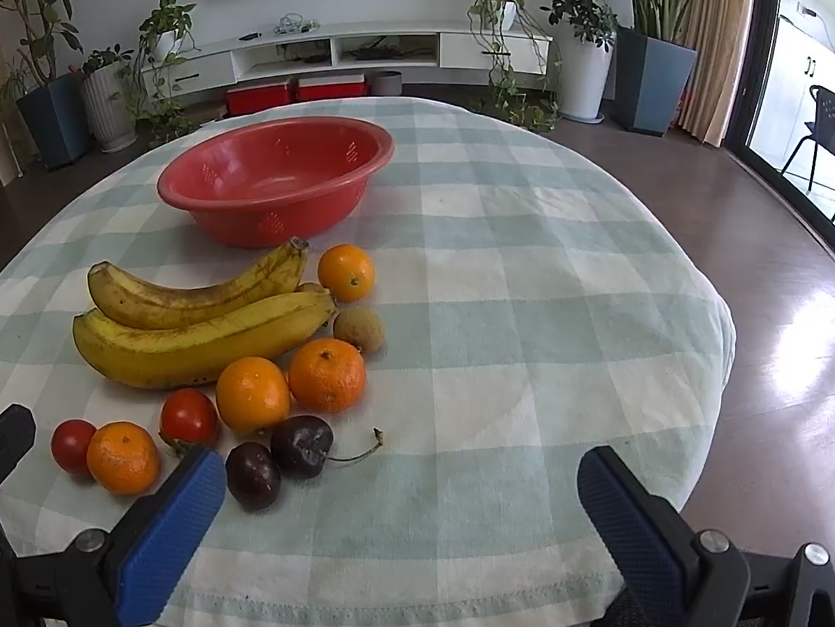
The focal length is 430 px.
From which side of the photo should a sideways-moving cover start so that the tomato at (74, 434) stays visible longer than the orange at (326, 367), left or right?
Answer: Right.
In the picture, is moving to the red perforated bowl at (264, 184) from the centre a move towards or away from the right edge?
Answer: Away from.
If the image is rotated 180 degrees, which side of the tomato at (74, 434) does the orange at (326, 367) end up on: left or right?
Answer: Left.
